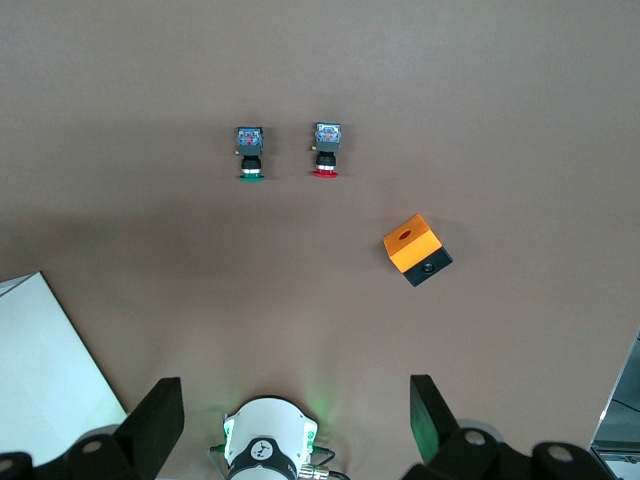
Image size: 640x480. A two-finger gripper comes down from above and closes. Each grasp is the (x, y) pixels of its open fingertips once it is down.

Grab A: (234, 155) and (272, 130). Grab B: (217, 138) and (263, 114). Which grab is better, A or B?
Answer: A

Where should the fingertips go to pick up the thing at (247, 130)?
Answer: [[232, 152], [270, 152]]

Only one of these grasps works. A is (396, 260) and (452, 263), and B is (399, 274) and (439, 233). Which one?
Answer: B

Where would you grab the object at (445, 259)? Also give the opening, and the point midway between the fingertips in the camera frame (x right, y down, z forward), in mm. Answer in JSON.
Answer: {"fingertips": [[393, 268], [442, 234]], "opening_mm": 90, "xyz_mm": [146, 16, 594]}

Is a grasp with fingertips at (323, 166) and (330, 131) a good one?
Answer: No

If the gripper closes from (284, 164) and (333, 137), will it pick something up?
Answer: No

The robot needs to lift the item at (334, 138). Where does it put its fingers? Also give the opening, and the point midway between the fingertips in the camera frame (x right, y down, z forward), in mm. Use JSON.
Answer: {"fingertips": [[309, 147], [344, 150]], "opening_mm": 53, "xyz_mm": [7, -138, 577]}

